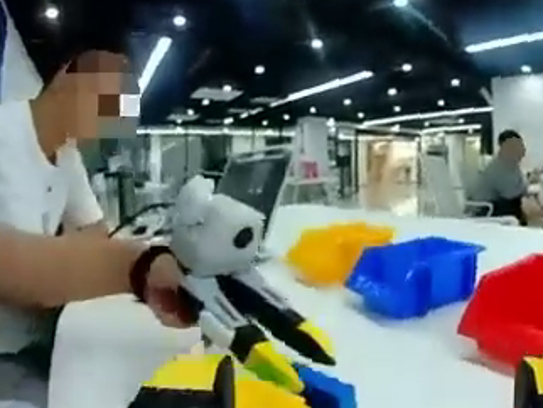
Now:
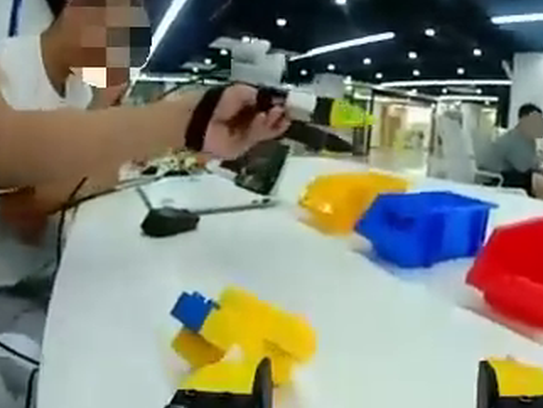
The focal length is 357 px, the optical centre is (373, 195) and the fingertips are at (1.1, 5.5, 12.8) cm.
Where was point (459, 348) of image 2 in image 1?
[458, 400]
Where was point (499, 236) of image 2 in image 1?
[488, 283]
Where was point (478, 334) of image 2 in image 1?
[474, 384]
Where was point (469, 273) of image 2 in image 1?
[461, 324]
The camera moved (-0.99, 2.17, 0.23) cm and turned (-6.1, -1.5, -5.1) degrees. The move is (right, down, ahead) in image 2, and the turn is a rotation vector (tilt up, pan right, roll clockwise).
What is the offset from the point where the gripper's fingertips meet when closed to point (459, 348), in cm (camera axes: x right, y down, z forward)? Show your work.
In image 1: (458, 400)
Lens distortion: too large to triangulate
Depth by eye ≈ 27.2 cm
Right of the camera ≈ 7.2 cm
Down from the camera ≈ 12.8 cm
Offset = (right, down, depth) - fingertips = (7.2, 12.8, 27.2) - (1.1, 5.5, 12.8) = (6.1, 7.3, 14.4) cm
Is that point where the fingertips would close? no
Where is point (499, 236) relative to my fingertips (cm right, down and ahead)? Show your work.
In image 1: (488, 283)
Lens distortion: too large to triangulate
Depth by eye ≈ 35.7 cm
Right of the camera ≈ 13.3 cm
Down from the camera ≈ 4.4 cm
Offset = (right, down, depth) - fingertips = (13.3, 4.4, 35.7) - (1.1, 5.5, 12.8) = (12.2, -1.1, 22.9) cm
Is that point where the fingertips would close? no
